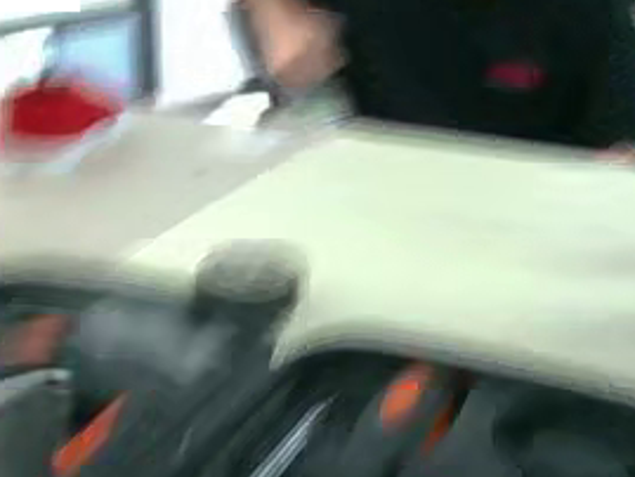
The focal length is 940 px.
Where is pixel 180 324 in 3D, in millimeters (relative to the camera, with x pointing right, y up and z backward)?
(-53, -33, -358)

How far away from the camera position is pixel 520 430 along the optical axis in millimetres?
303

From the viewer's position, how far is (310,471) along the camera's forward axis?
26.9 centimetres

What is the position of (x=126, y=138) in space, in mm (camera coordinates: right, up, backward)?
(-154, 79, -763)

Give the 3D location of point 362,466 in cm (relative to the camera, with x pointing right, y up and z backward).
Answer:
(1.3, -6.7, -26.8)

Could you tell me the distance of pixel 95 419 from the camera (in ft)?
0.960

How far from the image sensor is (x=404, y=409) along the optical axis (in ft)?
0.986

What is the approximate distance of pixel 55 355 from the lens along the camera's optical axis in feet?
1.055

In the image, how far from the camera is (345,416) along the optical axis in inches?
12.12

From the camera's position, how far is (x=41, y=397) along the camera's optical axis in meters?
0.099

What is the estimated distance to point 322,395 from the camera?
32.4cm

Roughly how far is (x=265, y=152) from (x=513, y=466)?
0.517 m

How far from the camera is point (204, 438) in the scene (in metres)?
0.271

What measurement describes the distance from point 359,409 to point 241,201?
0.998 ft
